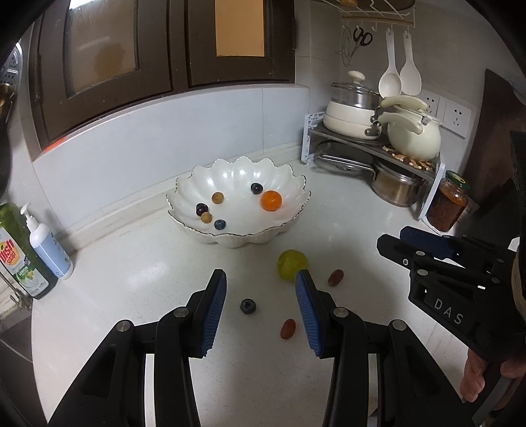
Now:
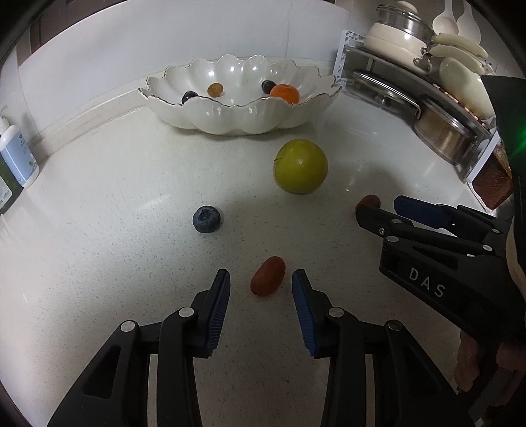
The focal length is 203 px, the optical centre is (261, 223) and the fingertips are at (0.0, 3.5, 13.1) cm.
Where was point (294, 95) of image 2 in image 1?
[278, 200]
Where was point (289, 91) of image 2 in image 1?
[275, 197]
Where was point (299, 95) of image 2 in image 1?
[281, 199]
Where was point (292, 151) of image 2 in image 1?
[288, 259]
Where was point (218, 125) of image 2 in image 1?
[237, 245]
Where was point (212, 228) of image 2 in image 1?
[253, 311]
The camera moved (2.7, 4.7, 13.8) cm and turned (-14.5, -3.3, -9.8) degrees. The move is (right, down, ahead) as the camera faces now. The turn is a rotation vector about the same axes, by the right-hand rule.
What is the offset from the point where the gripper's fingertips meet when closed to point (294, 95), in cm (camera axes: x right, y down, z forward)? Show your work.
Same point in image 1: (278, 200)
Lens distortion: too large to triangulate
Estimated depth ≈ 25.3 cm
Right of the camera ≈ 4.9 cm
Down from the camera ≈ -18.9 cm
From the fingertips = (right, down, depth) − fingertips = (4.9, -18.9, 25.3) − (0.0, 3.5, 13.1) = (4.9, -22.4, 12.2) cm
Is that point where the fingertips would close? no
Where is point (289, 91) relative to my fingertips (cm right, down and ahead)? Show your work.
Same point in image 1: (275, 197)
Lens distortion: too large to triangulate
Estimated depth ≈ 25.0 cm
Right of the camera ≈ 4.2 cm
Down from the camera ≈ -19.4 cm
From the fingertips = (right, down, depth) − fingertips = (4.2, -19.4, 25.0) − (0.0, 3.5, 13.1) = (4.2, -22.9, 11.9) cm
Is that point where the fingertips would close? no
